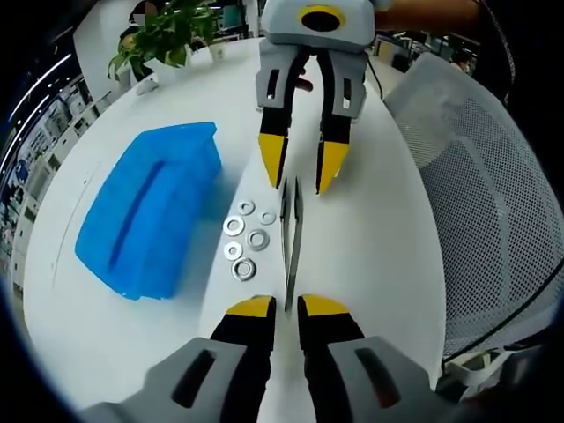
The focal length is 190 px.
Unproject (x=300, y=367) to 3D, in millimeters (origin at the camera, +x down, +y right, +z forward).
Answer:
(111, 10, 98)

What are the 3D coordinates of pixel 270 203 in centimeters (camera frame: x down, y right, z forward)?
(-0.9, -1.4, 16.9)

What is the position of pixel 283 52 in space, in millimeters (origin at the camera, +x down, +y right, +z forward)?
(-122, -2, 103)

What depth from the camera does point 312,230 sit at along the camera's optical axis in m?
0.155

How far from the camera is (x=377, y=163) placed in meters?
0.195

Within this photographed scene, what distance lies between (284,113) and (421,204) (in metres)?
0.169

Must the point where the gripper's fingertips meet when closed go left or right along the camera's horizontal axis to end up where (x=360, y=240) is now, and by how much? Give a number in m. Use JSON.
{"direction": "right", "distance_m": 0.060}

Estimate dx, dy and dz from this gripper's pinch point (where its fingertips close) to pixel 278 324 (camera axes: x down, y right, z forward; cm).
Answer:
(2.2, -0.9, 0.1)

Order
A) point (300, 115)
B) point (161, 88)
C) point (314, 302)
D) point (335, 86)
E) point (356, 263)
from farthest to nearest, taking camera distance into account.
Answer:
1. point (161, 88)
2. point (300, 115)
3. point (356, 263)
4. point (335, 86)
5. point (314, 302)

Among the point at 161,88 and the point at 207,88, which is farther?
the point at 161,88

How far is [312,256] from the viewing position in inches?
5.62

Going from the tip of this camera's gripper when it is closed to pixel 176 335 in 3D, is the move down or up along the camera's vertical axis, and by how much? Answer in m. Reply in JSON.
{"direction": "down", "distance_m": 0.041}

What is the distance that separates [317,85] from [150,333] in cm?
47.0

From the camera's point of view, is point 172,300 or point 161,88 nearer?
point 172,300

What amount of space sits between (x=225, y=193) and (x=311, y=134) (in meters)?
0.132

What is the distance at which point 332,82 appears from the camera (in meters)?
0.114

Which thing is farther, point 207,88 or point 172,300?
point 207,88

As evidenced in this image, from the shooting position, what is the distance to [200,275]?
0.135m

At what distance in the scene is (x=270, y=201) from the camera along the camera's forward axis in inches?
6.72

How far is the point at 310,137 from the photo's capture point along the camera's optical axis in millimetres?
219

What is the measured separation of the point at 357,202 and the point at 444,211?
6.13 inches

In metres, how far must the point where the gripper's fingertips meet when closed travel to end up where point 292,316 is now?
0.017

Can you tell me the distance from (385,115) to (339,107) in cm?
21.4

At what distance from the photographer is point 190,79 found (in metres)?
0.414

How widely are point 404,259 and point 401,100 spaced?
313 millimetres

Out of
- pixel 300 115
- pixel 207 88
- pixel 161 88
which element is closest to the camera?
pixel 300 115

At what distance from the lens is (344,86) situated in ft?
0.373
